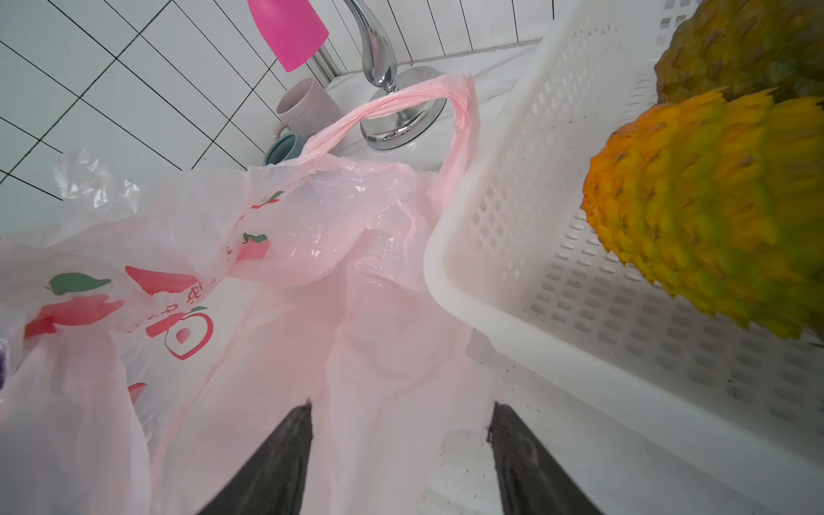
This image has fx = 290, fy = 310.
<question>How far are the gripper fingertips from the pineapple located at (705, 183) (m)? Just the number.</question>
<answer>0.159</answer>
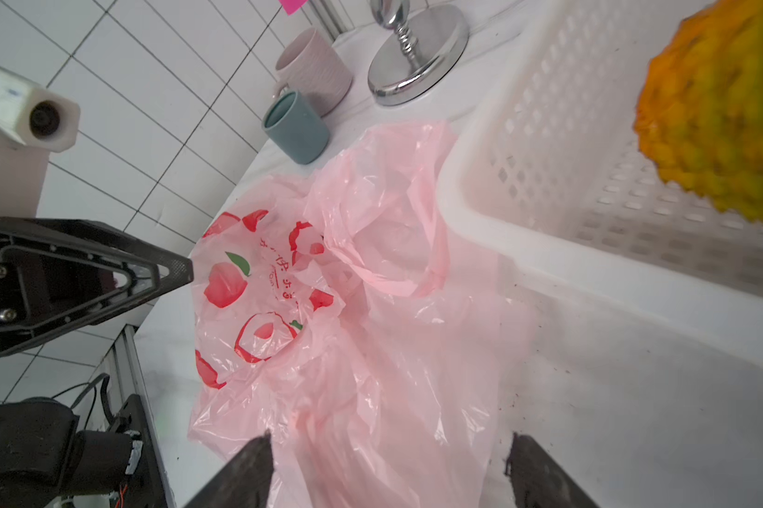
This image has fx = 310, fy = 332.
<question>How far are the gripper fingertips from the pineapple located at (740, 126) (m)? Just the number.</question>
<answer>0.175</answer>
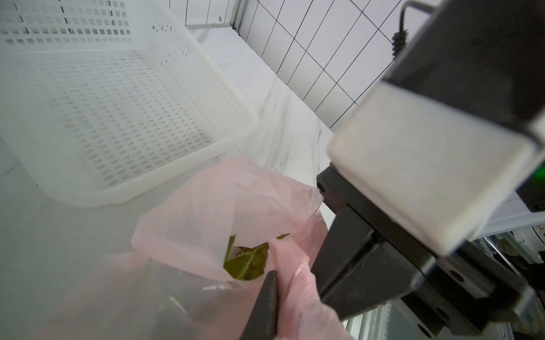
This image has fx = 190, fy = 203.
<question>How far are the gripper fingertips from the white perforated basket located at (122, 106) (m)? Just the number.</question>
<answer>0.382</answer>
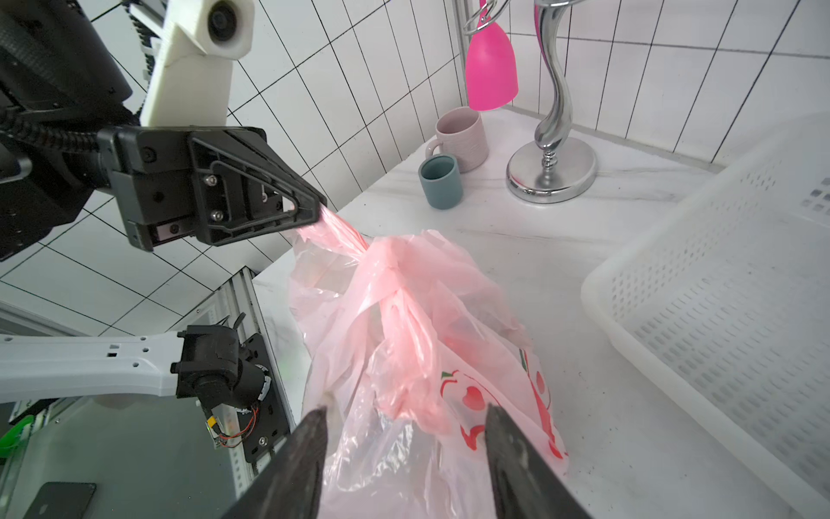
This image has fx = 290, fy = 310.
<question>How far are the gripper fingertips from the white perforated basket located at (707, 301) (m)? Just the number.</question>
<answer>0.427</answer>
